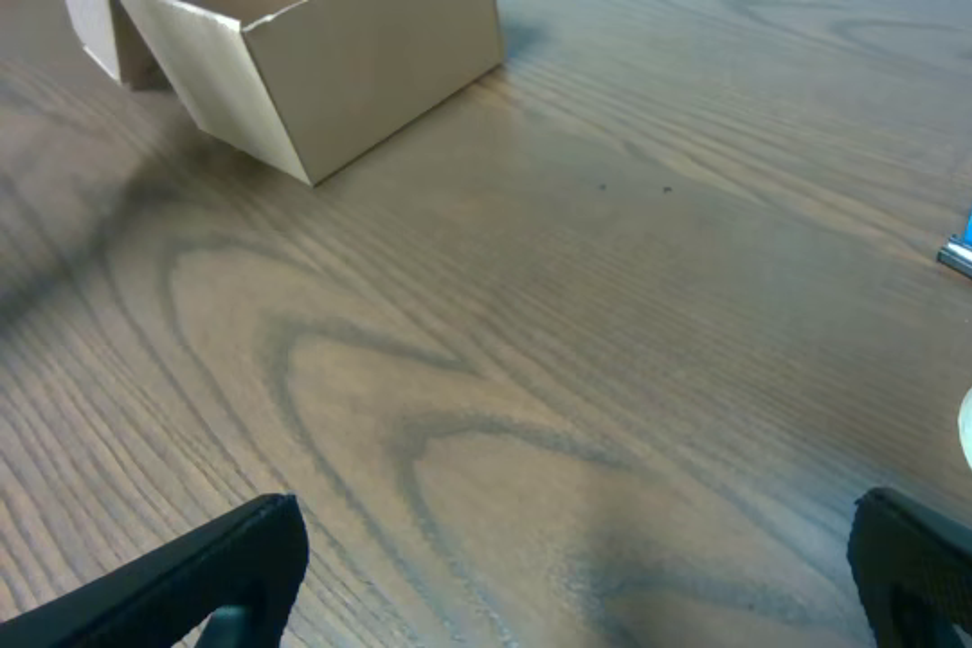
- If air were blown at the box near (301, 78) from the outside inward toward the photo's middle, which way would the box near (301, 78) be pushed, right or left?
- right
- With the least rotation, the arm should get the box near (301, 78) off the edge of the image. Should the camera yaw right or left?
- right
